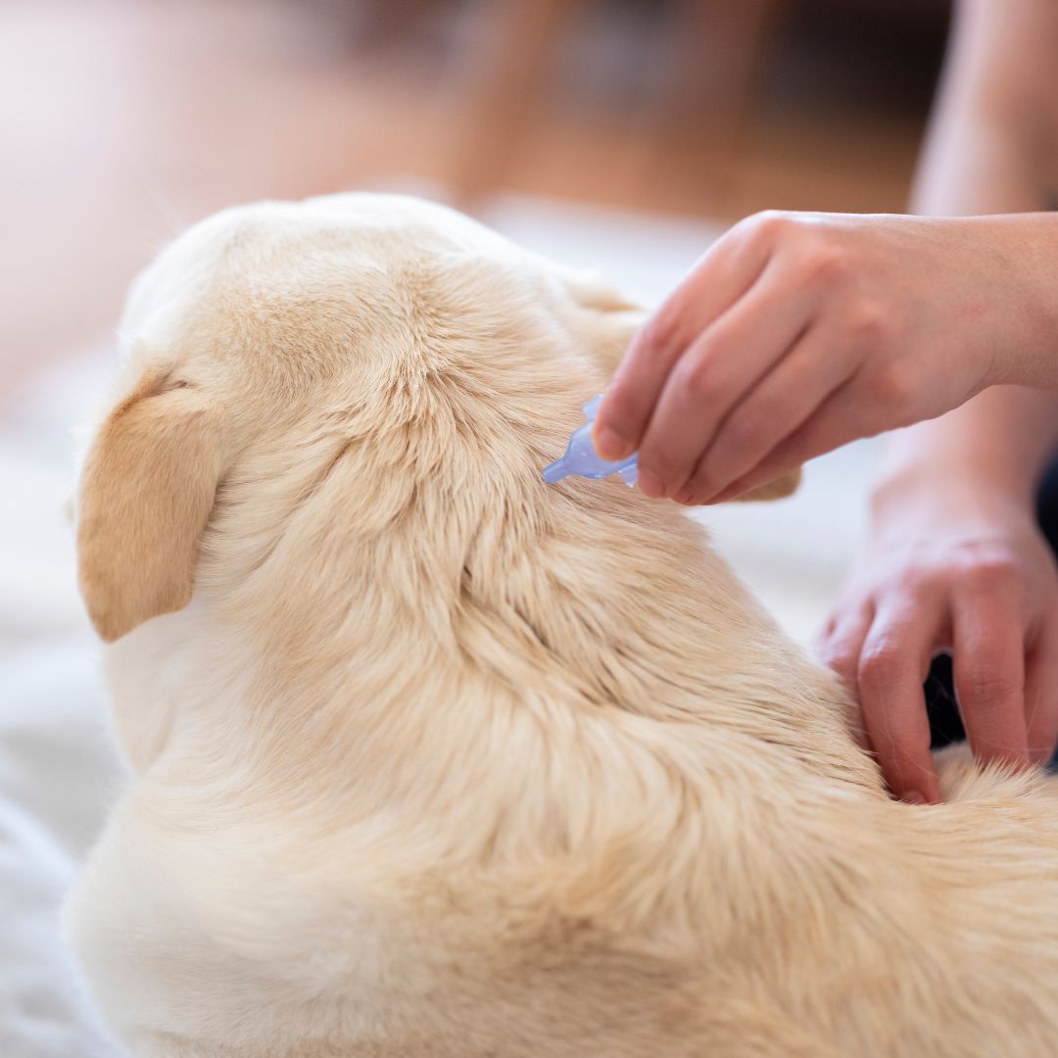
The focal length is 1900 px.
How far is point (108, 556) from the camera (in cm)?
61.6
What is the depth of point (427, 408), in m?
0.624
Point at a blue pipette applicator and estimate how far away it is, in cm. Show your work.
Position in the image: (589, 456)
Endpoints: (566, 450), (638, 468)
Apparent span = sqrt((638 - 566)^2 + (468 - 450)^2) = 74 px
True span ≈ 2.4 cm
Depth = focal length * true span / apparent span = 1900 * 2.4 / 74 = 61.6 cm
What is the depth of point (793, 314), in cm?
55.3
